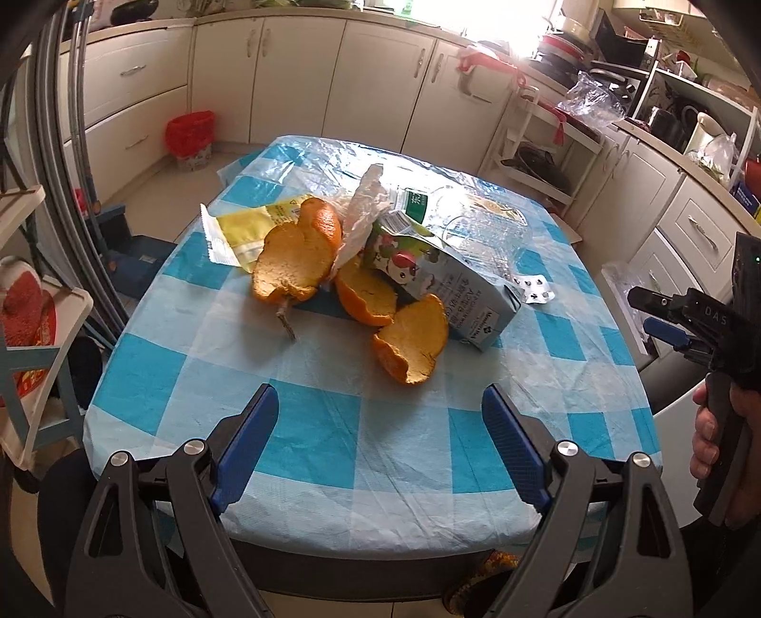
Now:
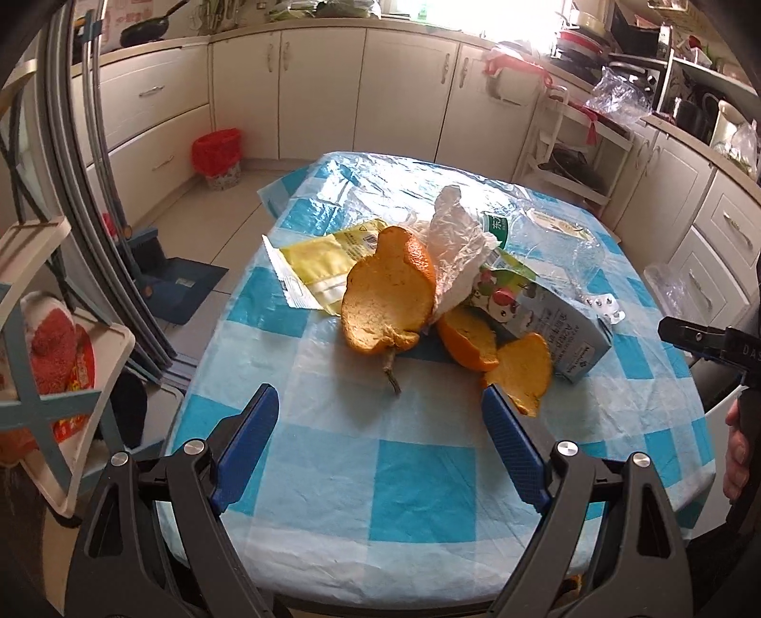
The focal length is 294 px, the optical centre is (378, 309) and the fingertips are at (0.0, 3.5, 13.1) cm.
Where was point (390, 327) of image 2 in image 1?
[289, 280]
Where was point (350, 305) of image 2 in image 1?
[264, 263]
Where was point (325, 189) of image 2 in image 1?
[268, 168]
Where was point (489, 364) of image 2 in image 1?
[377, 318]
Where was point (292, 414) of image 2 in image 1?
[200, 351]
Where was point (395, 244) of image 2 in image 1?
[312, 213]
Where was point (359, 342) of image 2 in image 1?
[262, 292]
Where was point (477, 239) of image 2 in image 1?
[383, 208]
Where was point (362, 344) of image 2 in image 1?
[263, 293]
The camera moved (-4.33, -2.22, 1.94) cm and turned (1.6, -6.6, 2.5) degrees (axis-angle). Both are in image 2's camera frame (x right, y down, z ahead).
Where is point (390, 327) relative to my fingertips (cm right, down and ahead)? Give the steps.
Same point in image 1: (289, 280)
Lens distortion: small
Corrected for the turn = (289, 280) rotated by (-1.6, 6.6, -2.5) degrees = (324, 292)
Shift in x = 324 − 390 = -66 px
Pixels from centre = 324 − 378 = -54 px
Depth = (focal length × move right − pixels from centre × move ahead) / shift = (294 × (-4.33) − (-54) × 1.94) / (-66) = (-1273.02 − (-104.76)) / (-66) = -1168.26 / (-66) = 17.7 cm
Right of the camera = (x − centre x) × depth / focal length = (390 − 378) × 17.7 / 294 = 0.7 cm
Down from the camera = (y − centre y) × depth / focal length = (327 − 309) × 17.7 / 294 = 1.1 cm
Offset = (right, down, depth) − fingertips = (0.7, 1.1, 17.7) − (0.0, 3.5, 13.1) = (0.7, -2.4, 4.6) cm
Between the fingers? no
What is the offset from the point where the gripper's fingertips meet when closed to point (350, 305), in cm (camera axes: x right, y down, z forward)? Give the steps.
Same point in image 1: (264, 263)
Lens distortion: too large to triangulate
Estimated depth ≈ 19.2 cm
Right of the camera = (x − centre x) × depth / focal length = (350 − 378) × 19.2 / 294 = -1.8 cm
Down from the camera = (y − centre y) × depth / focal length = (305 − 309) × 19.2 / 294 = -0.3 cm
Offset = (right, down, depth) − fingertips = (-1.8, -0.3, 19.2) − (0.0, 3.5, 13.1) = (-1.8, -3.8, 6.1) cm
Between the fingers? no
